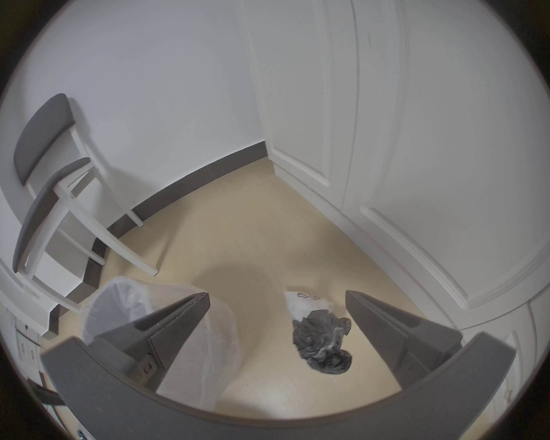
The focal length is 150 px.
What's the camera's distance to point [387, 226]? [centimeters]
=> 24.9
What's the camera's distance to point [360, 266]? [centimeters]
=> 35.2
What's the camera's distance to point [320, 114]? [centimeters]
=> 25.4
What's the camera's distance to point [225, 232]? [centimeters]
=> 50.1
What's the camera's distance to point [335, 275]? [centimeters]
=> 35.1
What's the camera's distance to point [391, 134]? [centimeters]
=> 15.8
